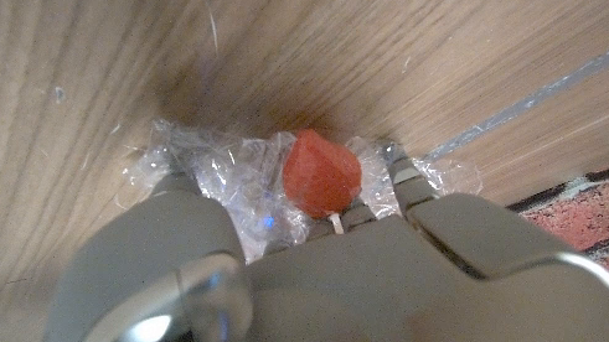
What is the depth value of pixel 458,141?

The z-distance from the camera to pixel 458,141 is 0.177 m.

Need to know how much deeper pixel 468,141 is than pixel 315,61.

With pixel 315,61 set to zero depth, pixel 468,141 sits at 0.075 m.

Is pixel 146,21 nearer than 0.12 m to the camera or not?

yes

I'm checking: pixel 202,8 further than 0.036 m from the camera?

yes

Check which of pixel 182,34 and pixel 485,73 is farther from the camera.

Checking pixel 182,34 against pixel 485,73, the farther from the camera turns out to be pixel 485,73.

